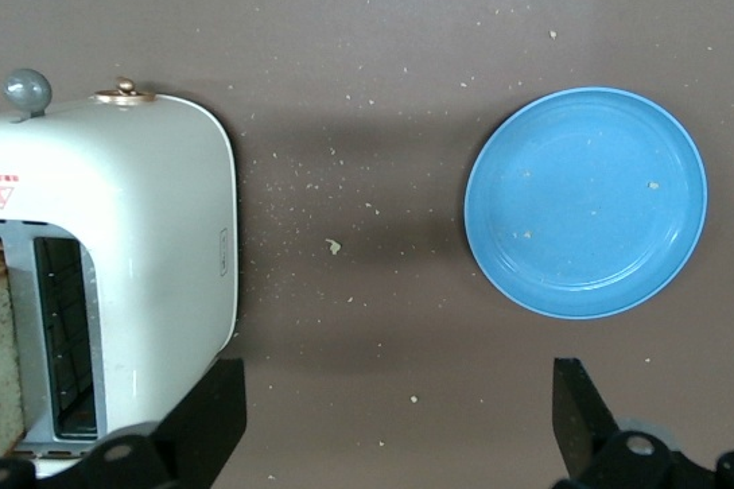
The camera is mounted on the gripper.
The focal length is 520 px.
- If you stood opposite the camera facing the lens, which side is the plate located at 586,191 on, right or left?
- left
- What sign is the toaster's horizontal offset from centre if leftward counts as positive, positive or negative?
- positive
